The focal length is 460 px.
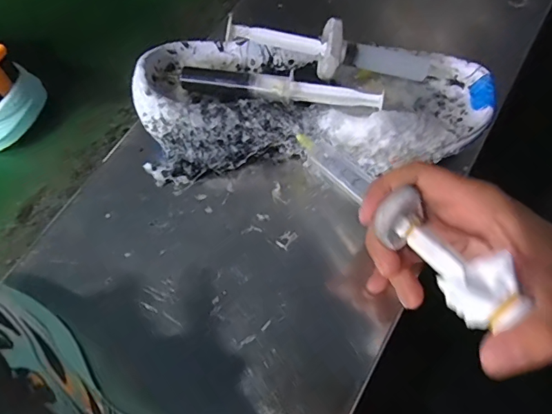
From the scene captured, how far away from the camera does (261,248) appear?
1.026 ft

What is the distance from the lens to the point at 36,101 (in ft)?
1.24

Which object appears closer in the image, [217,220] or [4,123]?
[217,220]

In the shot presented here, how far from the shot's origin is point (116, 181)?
333mm

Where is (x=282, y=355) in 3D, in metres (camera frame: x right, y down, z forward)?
(0.004, 0.092, 0.287)

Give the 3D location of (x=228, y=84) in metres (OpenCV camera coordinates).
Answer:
(-0.033, -0.083, 0.313)

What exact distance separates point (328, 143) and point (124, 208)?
0.491 feet

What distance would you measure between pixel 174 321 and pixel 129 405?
61 mm

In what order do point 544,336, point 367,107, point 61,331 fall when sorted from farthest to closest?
1. point 367,107
2. point 61,331
3. point 544,336

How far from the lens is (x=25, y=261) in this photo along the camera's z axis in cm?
30.9

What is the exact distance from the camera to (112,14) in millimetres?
497

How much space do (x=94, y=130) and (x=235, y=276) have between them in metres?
0.18

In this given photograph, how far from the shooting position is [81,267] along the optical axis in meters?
0.31

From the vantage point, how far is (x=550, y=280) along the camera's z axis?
0.20m

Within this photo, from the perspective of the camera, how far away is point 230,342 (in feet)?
0.94

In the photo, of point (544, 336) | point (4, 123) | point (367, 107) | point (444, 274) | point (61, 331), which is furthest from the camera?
point (4, 123)

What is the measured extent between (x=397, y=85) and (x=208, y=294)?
0.20 m

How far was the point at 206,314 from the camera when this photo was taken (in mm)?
295

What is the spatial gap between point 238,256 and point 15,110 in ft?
0.69

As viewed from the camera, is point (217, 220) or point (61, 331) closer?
point (61, 331)

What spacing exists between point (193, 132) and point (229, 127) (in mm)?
26

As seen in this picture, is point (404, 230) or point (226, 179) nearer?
point (404, 230)

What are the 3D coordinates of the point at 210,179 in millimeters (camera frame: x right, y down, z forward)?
(-48, -20, 336)
